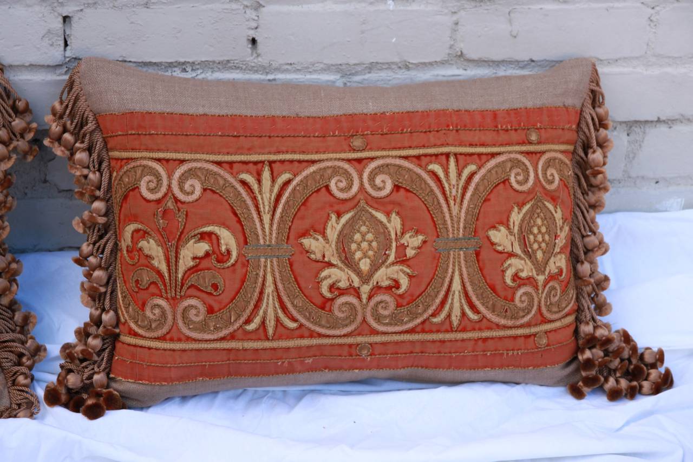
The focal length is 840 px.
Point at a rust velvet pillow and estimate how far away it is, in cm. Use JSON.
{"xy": [336, 233], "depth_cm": 80.3}
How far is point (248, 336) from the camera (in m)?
0.810
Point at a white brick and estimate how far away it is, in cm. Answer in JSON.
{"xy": [353, 34], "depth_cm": 92.3}
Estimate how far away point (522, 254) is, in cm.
82.3
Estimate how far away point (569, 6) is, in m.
0.931
